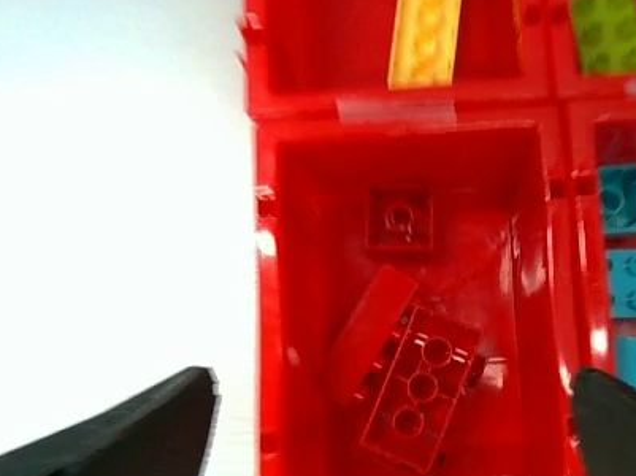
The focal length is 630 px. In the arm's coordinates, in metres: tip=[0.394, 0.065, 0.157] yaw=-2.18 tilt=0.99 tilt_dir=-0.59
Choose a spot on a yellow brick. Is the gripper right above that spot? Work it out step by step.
Yellow brick: pixel (424, 42)
Where the gripper would land: (402, 379)
Error right in the image: about 0.012 m
Error up in the image: about 0.167 m
Image right, in the arm's axes = (cos(yaw), sin(yaw)) = (cos(-2.18), sin(-2.18)) = (-0.572, -0.820)
Image up, in the arm's axes = (-sin(yaw), cos(yaw)) = (0.820, -0.572)
Move = error right * image right + error up * image up = 0.012 * (-0.572, -0.820) + 0.167 * (0.820, -0.572) = (0.130, -0.105) m
Target = tip + move = (0.394, 0.065) + (0.130, -0.105) = (0.524, -0.040) m
Distance to move = sqrt(0.130^2 + (-0.105)^2) = 0.167 m
Lined up (within 0.02 m)? 0.167 >= 0.02, so no
